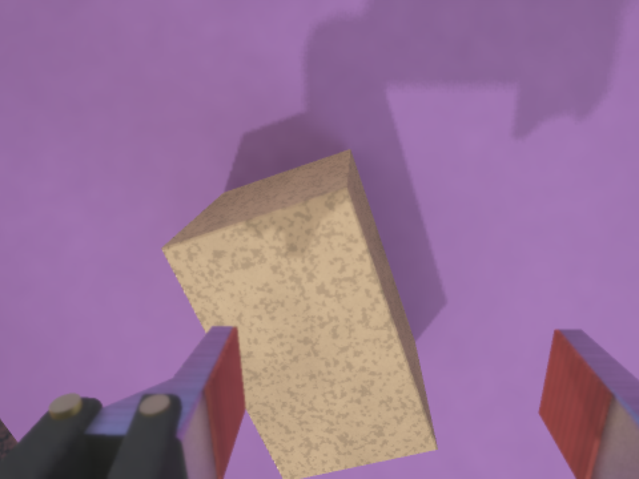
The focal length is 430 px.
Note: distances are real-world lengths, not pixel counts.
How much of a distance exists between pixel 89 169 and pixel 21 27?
67 millimetres

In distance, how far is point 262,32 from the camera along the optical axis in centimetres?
19.0

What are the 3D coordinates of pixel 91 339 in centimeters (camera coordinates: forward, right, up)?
(25.9, -13.5, -6.0)

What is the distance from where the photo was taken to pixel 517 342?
0.24 meters

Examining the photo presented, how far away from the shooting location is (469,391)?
250mm

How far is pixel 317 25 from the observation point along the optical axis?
0.19m

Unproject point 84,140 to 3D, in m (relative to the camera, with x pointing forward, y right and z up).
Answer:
(0.215, -0.115, 0.049)

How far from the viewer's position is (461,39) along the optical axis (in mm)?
183

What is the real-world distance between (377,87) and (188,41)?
0.286ft

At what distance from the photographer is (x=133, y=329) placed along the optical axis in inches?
9.99

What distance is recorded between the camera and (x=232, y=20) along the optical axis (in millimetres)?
189

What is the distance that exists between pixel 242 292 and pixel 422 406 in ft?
0.27

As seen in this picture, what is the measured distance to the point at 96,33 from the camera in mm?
196

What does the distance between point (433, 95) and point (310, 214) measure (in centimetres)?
9.6

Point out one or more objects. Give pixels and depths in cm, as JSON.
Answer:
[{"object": "box", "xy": [309, 318], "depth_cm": 15.4}]
